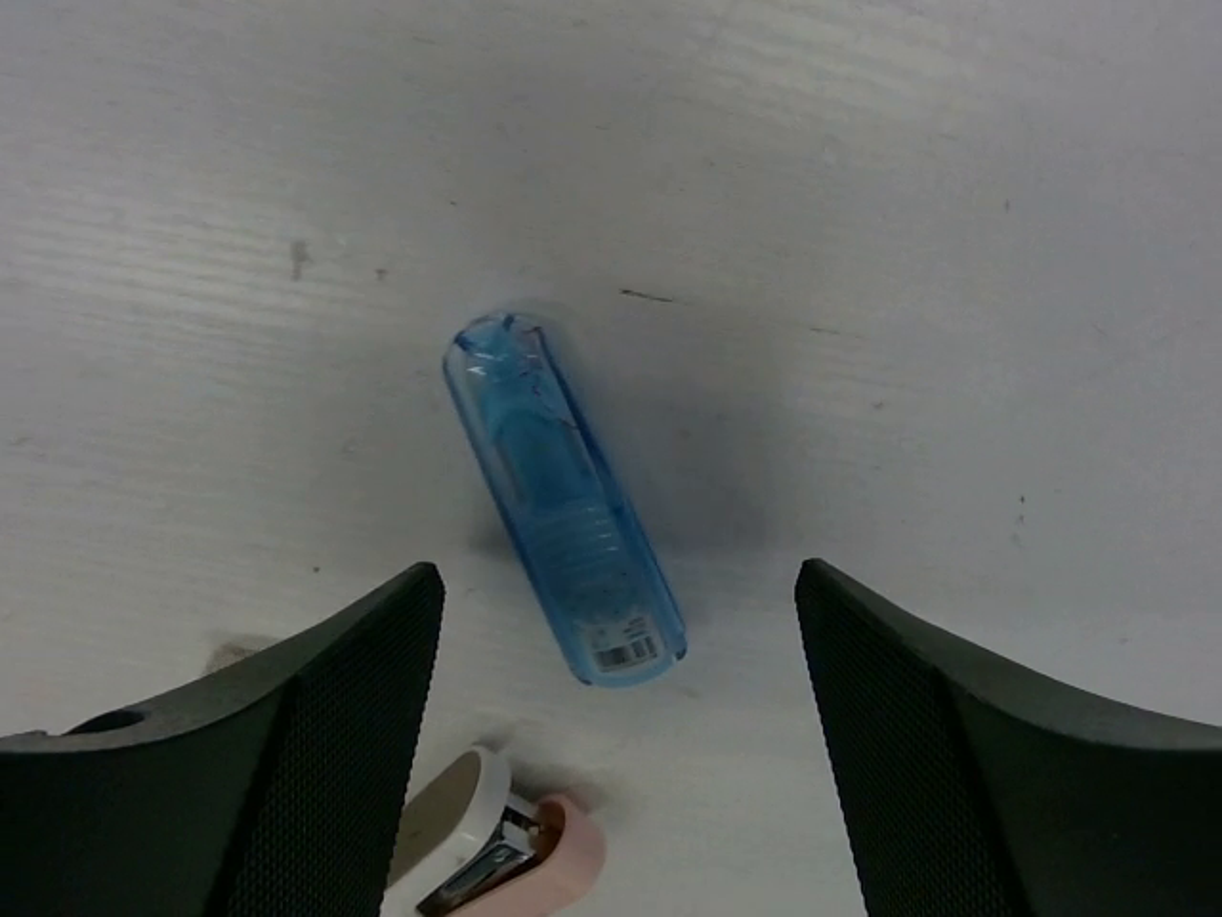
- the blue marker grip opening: 2 cm
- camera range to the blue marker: 14 cm
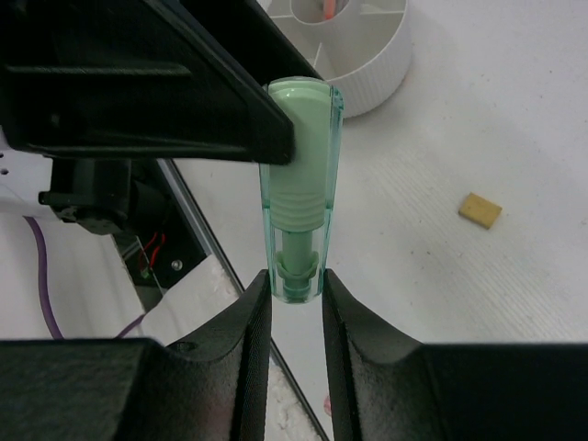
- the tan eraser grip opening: 3 cm
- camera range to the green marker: 11 cm
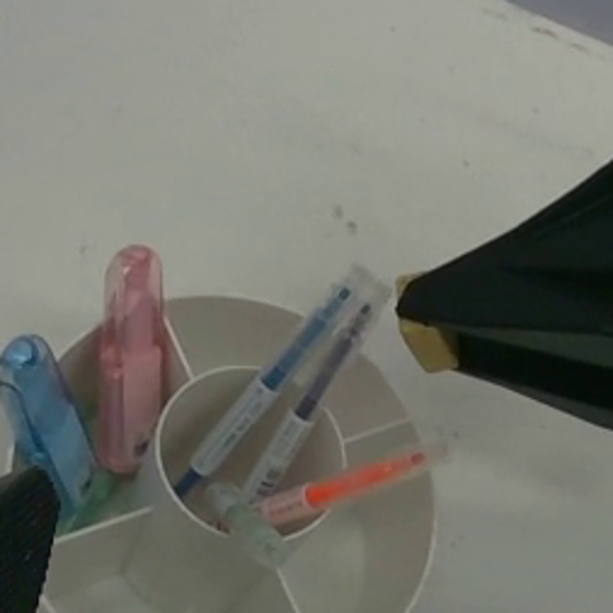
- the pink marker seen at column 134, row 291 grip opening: 2 cm
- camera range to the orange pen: 30 cm
